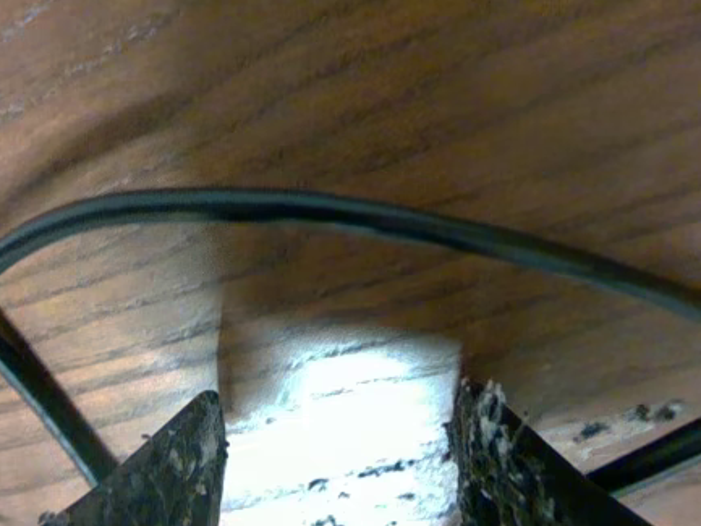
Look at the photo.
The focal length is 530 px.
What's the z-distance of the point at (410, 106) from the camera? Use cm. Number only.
7.9
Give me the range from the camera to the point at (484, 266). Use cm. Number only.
8.7
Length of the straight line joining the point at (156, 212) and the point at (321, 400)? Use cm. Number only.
4.6
